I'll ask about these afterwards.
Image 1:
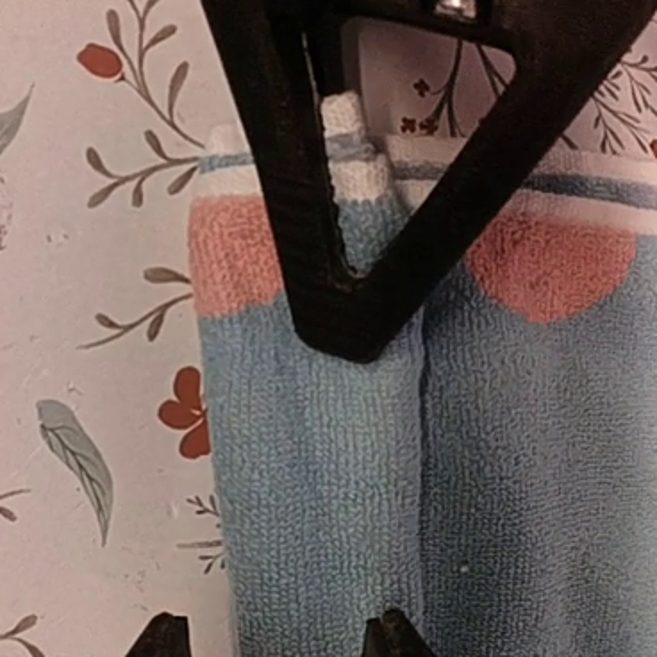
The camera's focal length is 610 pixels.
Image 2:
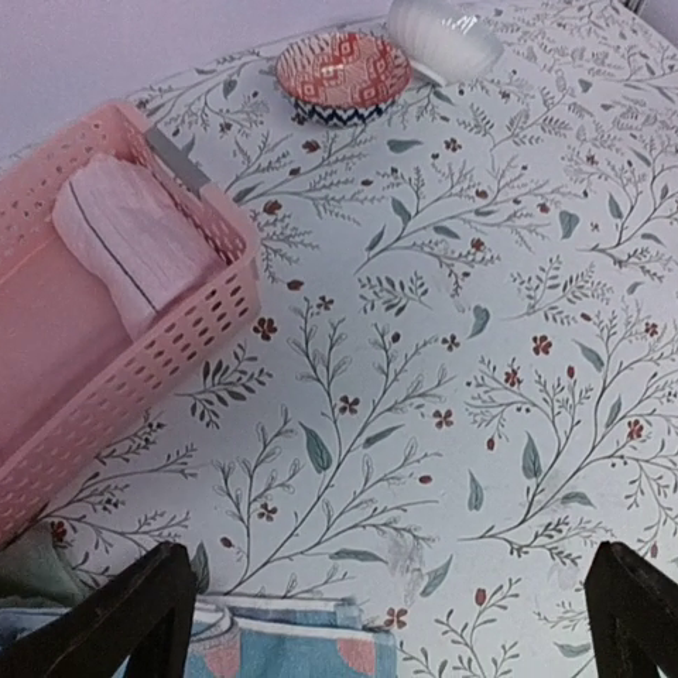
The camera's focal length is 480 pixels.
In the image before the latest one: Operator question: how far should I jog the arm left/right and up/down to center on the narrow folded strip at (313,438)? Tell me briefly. Correction is 0.7 centimeters to the right and 2.4 centimeters up.
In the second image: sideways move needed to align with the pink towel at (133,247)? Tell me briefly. For the pink towel at (133,247): 16.2 centimeters to the left.
